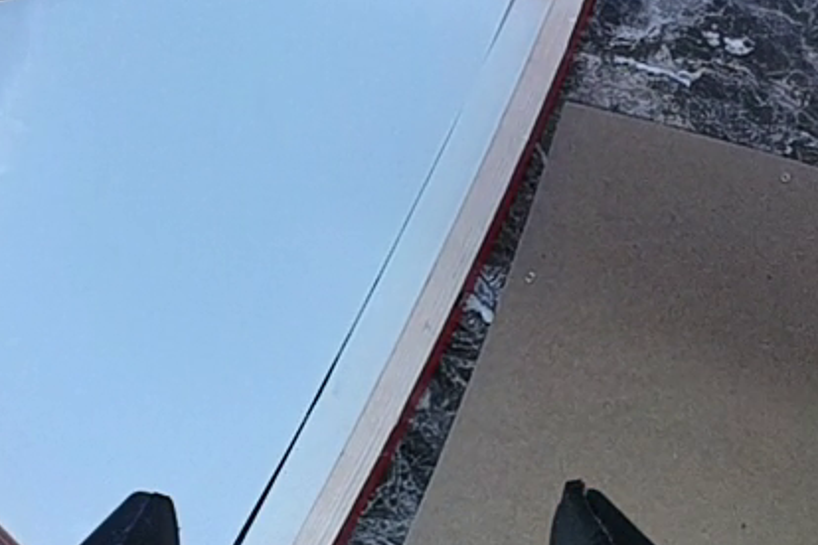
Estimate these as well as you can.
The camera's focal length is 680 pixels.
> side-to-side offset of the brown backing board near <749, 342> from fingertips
right 167 millimetres
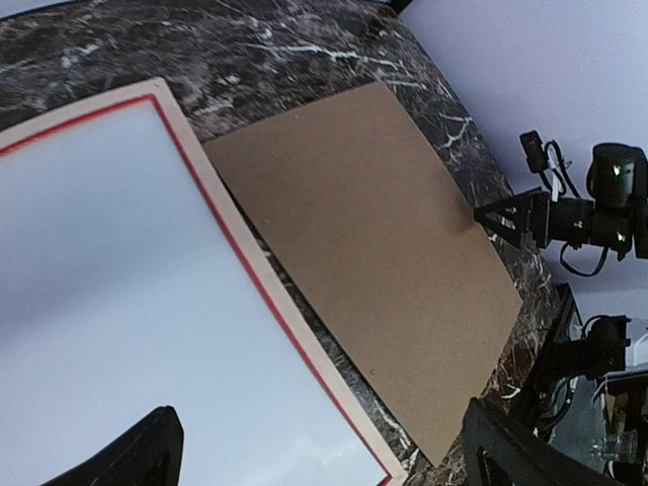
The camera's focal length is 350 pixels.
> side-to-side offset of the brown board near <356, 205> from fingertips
right 39 millimetres
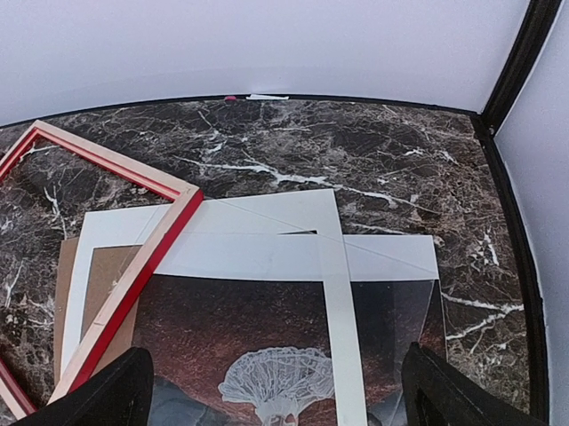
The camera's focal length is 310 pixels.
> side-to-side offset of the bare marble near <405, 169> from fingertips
right 155 millimetres
